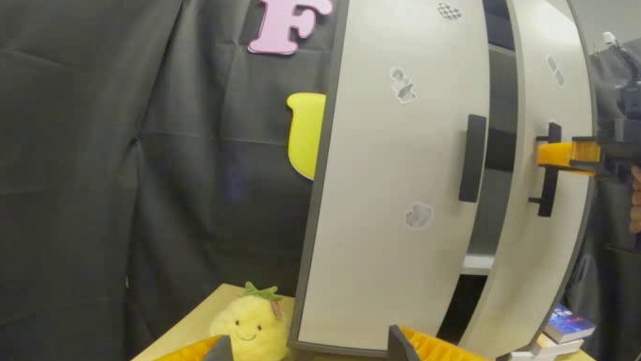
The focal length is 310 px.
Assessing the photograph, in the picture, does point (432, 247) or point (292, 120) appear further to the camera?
point (292, 120)

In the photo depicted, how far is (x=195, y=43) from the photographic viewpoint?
0.96 metres

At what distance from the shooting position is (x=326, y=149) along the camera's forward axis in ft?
1.51

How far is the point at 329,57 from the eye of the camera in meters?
1.02

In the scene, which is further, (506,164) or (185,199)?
(185,199)

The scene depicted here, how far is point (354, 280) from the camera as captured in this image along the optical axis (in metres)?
0.46

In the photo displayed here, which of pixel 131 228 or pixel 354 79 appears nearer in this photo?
pixel 354 79

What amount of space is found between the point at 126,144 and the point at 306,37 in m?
0.77

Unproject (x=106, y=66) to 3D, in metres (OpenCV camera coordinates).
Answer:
(-0.630, -0.391, 0.669)

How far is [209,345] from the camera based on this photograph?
0.12 meters

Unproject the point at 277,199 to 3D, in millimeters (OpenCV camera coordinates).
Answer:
(-141, 70, 981)

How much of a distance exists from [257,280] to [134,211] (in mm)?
504

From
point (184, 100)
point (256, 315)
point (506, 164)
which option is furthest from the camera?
point (184, 100)

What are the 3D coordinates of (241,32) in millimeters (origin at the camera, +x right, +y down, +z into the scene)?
(-298, -655, 1014)

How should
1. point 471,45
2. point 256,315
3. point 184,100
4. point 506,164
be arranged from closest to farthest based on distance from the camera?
point 471,45 → point 256,315 → point 506,164 → point 184,100

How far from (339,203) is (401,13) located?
387mm

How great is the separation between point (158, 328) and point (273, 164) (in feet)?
2.68

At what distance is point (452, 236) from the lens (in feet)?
1.47

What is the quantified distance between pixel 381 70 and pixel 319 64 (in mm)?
642

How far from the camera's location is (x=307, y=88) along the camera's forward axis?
1.01 m

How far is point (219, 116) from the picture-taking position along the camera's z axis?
0.99m

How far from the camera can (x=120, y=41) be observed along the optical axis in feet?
2.31

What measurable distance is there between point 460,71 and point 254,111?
721mm
